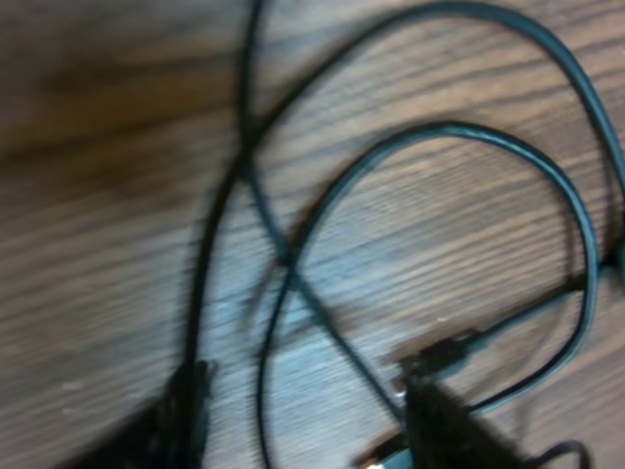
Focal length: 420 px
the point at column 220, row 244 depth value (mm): 128
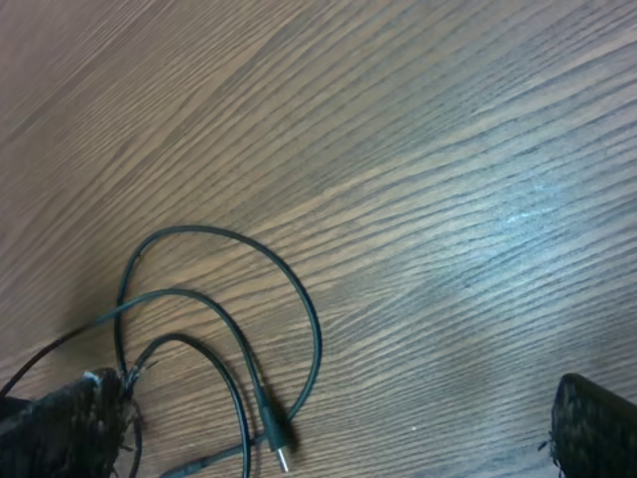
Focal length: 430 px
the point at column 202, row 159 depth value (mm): 312
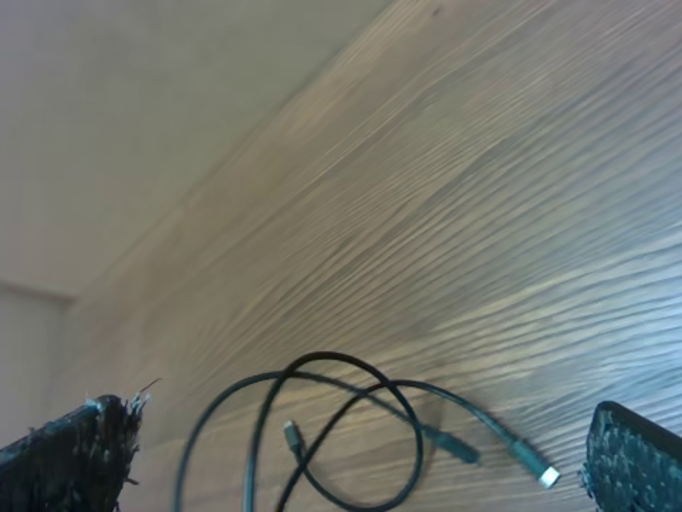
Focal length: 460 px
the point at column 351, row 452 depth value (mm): 377
